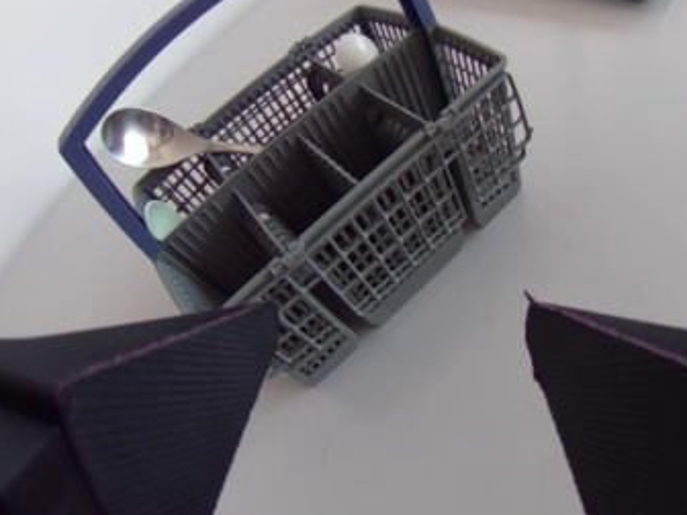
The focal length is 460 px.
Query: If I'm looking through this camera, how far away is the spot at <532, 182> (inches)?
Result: 12.4 in.
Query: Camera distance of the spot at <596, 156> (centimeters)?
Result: 30.3 cm.
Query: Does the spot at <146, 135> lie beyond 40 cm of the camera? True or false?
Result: False.
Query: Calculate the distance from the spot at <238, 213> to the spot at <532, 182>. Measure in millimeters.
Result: 208 mm.
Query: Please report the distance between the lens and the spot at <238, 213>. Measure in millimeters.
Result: 277 mm.
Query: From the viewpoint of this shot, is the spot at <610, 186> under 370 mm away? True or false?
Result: True.
